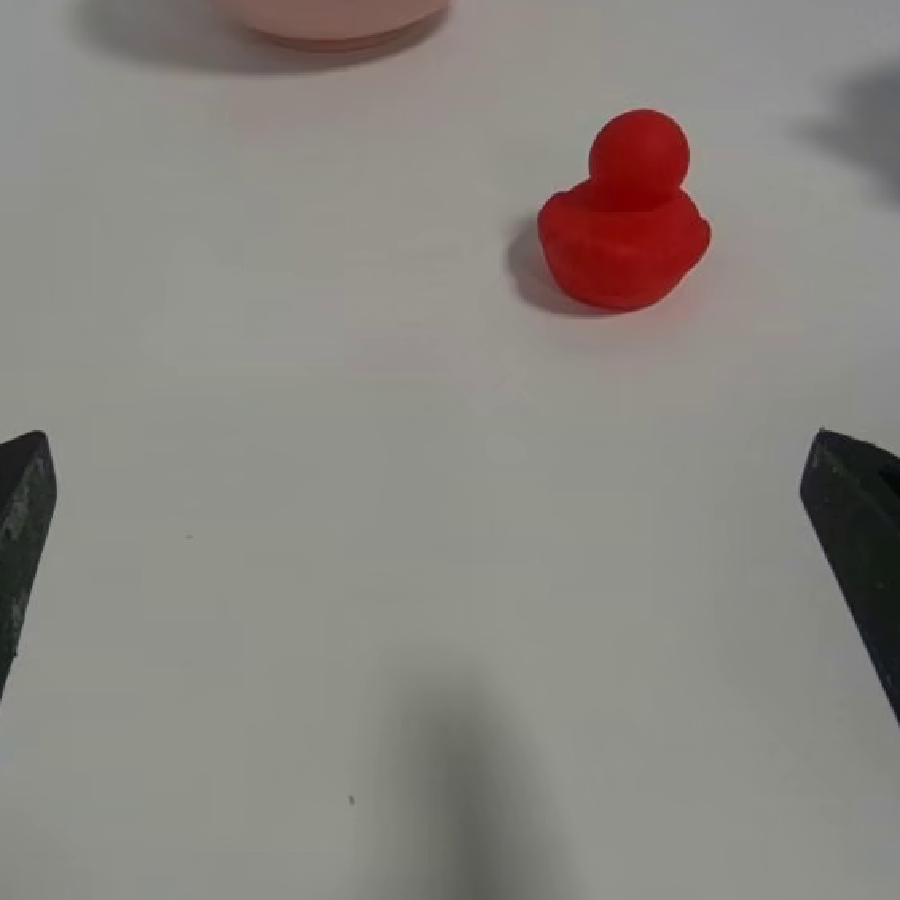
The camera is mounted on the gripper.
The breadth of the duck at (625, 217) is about 4.7cm.
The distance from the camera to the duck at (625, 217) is 26.0cm.
